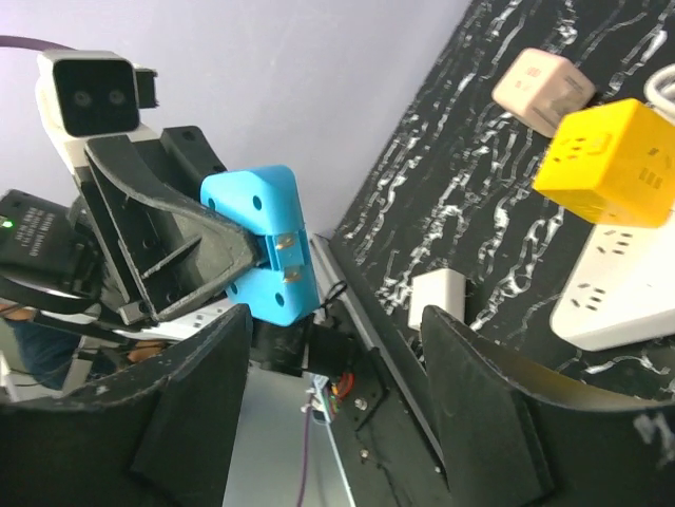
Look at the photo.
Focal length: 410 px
Q: distance from camera to the point at (422,292)? Give it in centimetres. A rough figure will do. Spell it out.
A: Forty-four centimetres.
Q: depth check: the point at (482,109) beyond the yellow cube at (606,158)?
A: Yes.
Q: Please determine whether the point at (116,261) is closer to the camera than the point at (313,142).
A: Yes.
